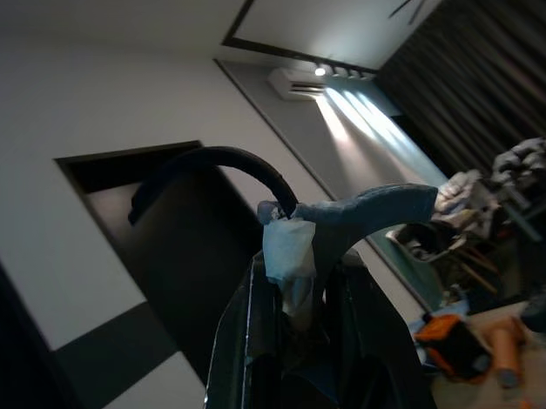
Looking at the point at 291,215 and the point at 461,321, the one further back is the point at 461,321.
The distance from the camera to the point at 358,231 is eight centimetres.
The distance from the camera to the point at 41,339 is ninety-seven centimetres.
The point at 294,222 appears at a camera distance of eight centimetres.
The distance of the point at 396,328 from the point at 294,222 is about three centimetres.
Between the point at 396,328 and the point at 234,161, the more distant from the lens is the point at 234,161.
